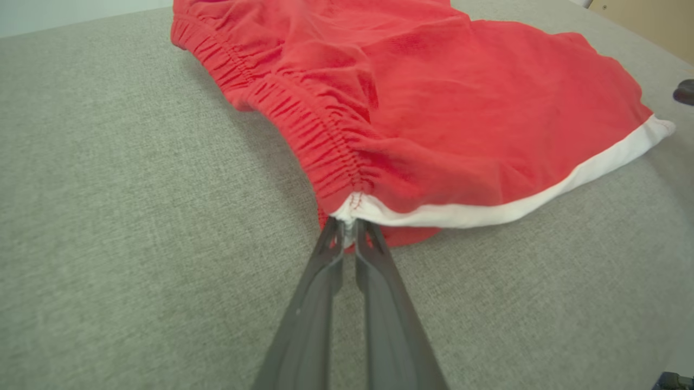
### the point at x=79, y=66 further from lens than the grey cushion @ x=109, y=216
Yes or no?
yes

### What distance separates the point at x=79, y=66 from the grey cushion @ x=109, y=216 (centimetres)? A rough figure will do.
roughly 13 centimetres

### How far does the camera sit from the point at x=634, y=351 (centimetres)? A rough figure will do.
roughly 11 centimetres

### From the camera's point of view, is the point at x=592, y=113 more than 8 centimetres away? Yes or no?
yes

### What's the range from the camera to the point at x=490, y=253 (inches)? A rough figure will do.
roughly 5 inches

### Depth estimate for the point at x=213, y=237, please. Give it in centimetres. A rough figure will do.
roughly 11 centimetres

